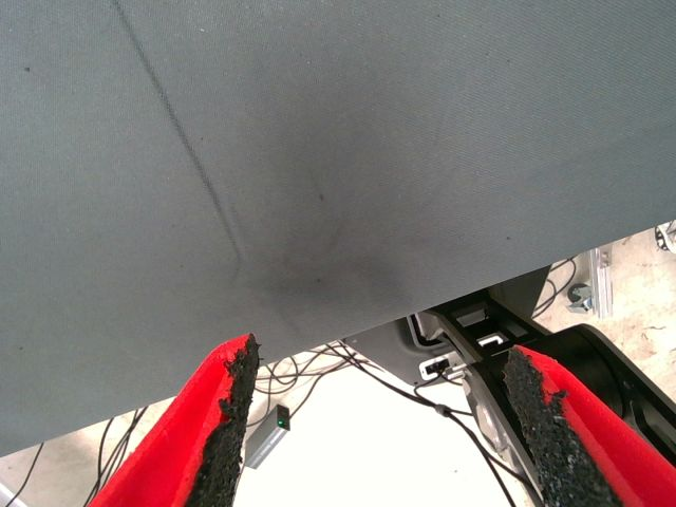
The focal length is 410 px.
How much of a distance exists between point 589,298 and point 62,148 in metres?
1.48

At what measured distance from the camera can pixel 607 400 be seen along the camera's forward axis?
47.3 cm

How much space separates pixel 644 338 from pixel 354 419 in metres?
1.09

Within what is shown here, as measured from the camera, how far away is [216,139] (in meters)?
0.18

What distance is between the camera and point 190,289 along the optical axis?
20.7cm

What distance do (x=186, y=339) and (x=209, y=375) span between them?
153 millimetres

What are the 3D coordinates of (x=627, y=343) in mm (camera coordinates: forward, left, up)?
(1474, -1027, -312)

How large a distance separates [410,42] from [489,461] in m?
0.58

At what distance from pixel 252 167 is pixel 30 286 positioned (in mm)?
122

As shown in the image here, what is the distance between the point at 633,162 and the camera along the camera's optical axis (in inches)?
8.51

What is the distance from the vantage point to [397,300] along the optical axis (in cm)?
22.9

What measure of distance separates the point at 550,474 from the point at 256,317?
16.6 cm

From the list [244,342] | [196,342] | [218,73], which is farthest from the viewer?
[196,342]

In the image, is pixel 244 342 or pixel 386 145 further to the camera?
pixel 386 145

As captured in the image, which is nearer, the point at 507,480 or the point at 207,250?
the point at 207,250

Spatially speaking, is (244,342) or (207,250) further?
(207,250)

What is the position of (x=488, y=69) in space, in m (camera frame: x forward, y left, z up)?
(0.186, -0.065, 0.086)

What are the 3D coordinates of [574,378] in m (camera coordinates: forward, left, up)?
(0.080, -0.045, -0.024)

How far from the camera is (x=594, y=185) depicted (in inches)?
8.60

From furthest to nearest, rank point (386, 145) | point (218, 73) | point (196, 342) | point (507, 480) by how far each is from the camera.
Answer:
point (507, 480) > point (196, 342) > point (386, 145) > point (218, 73)

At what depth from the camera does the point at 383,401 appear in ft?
4.58

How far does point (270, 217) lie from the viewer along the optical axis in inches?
7.82

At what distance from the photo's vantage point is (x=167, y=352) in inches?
8.64
